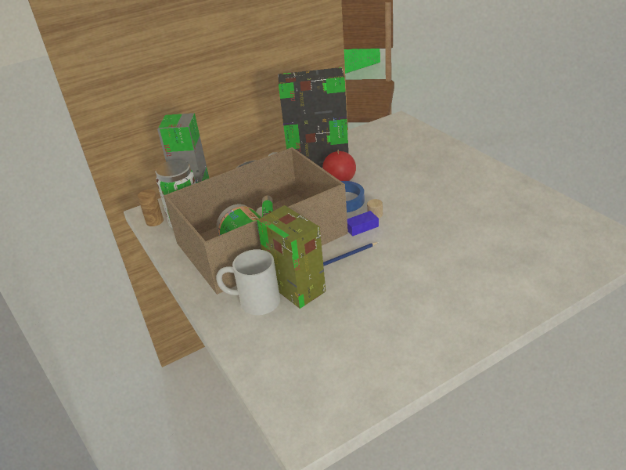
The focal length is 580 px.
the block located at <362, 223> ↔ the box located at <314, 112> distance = 0.3 m.
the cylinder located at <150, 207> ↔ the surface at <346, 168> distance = 0.4 m.
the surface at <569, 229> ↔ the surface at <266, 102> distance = 1.0 m.
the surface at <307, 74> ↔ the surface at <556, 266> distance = 0.7 m.
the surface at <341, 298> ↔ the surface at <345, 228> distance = 0.2 m.
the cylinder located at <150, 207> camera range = 1.2 m.
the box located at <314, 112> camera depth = 1.3 m.
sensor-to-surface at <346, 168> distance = 1.3 m.
